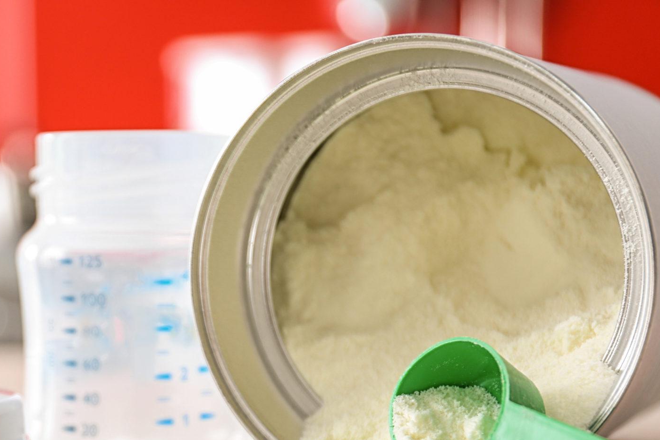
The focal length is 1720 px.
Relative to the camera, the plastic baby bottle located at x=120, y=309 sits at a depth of 45.7 centimetres.
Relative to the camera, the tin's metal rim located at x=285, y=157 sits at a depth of 44.1 centimetres.
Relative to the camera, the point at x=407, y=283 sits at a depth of 44.7 centimetres.
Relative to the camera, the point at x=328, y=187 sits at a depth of 46.1 centimetres.
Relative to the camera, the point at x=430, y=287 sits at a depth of 44.8 centimetres.
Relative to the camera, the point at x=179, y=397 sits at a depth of 46.1 centimetres.
